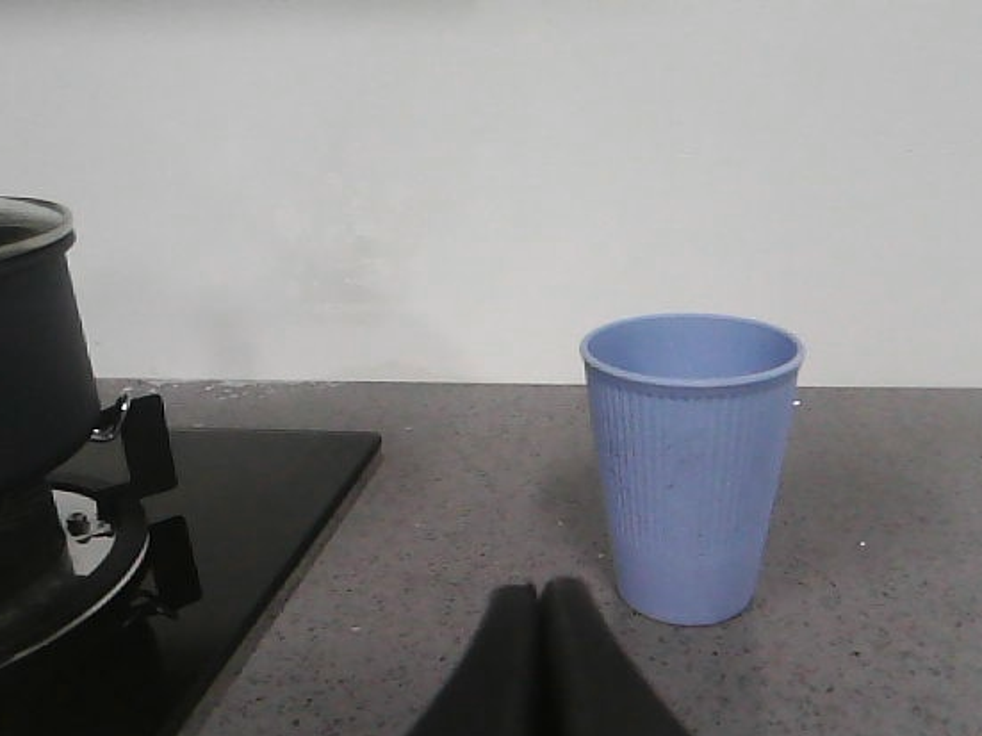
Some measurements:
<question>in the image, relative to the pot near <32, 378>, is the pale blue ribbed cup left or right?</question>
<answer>right</answer>
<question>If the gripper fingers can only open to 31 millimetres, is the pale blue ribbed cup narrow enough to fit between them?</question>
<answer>No.</answer>
